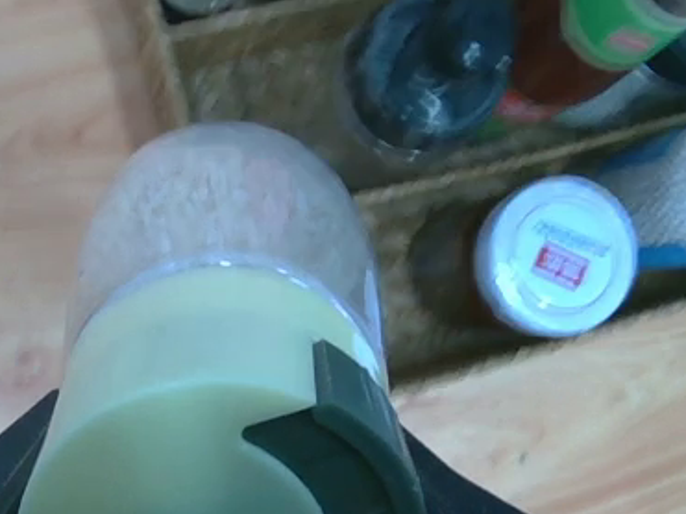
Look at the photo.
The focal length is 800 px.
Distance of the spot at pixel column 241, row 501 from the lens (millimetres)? Approx. 86 mm.
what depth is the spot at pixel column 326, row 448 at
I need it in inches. Approx. 3.4 in.
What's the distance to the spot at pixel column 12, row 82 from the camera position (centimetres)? Approx. 36.9 cm.
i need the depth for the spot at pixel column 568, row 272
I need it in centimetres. Approx. 32.8 cm.
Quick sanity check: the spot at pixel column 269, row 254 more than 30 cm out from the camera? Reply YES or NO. NO.
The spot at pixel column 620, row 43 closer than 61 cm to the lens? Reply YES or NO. YES.
